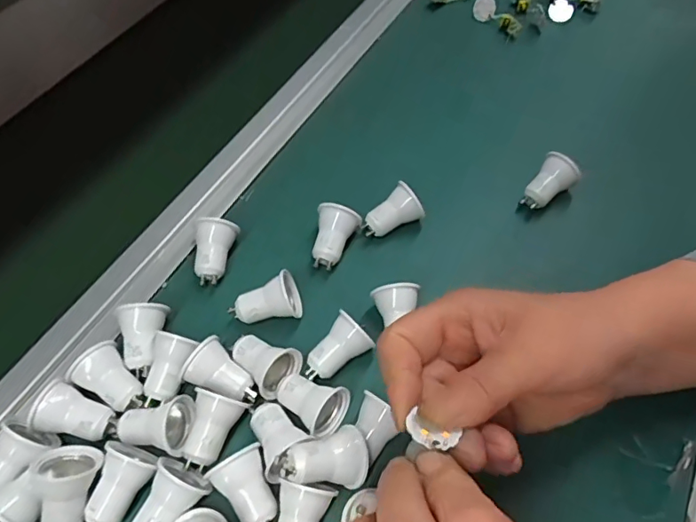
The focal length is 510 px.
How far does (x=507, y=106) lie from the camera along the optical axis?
2.088ft

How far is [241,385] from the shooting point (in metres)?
0.32

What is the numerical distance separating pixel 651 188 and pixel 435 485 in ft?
2.10

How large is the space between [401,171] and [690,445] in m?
0.54

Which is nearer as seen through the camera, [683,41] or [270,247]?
[270,247]

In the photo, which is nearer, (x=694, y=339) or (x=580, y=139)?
(x=694, y=339)

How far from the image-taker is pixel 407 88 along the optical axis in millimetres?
668

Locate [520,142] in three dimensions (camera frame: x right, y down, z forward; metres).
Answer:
(0.236, -0.162, 0.678)

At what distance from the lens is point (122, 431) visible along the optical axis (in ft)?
1.02

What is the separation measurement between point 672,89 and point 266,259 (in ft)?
1.66

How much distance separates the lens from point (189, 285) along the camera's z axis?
38.4 cm

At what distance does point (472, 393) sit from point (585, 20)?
489mm

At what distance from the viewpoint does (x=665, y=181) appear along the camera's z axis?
661mm

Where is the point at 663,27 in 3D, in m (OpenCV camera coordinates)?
(0.346, -0.255, 0.533)

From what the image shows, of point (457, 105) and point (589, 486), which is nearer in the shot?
point (589, 486)

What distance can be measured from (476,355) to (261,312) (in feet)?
0.53

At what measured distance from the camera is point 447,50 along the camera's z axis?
0.60 m

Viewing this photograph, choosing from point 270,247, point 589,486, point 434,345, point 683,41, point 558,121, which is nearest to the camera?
point 434,345

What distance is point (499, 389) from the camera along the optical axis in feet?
0.71

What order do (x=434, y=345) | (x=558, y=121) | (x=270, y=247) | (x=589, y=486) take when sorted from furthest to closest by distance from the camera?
(x=558, y=121), (x=270, y=247), (x=589, y=486), (x=434, y=345)

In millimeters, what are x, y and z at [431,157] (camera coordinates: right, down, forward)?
(124, -152, 737)

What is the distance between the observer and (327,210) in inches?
14.82

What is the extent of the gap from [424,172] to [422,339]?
548mm
